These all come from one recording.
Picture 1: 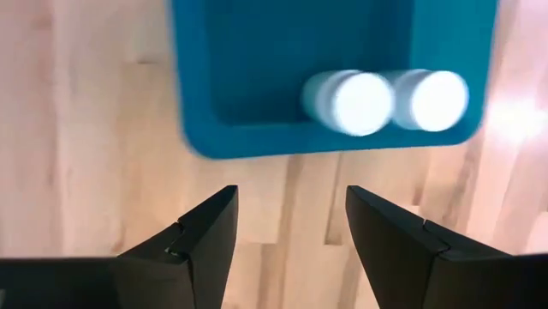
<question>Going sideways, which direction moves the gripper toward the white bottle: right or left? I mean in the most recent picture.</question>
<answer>Right.</answer>
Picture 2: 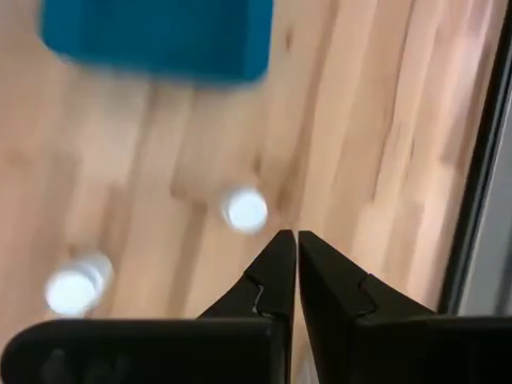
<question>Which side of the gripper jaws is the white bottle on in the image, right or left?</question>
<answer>Left.</answer>
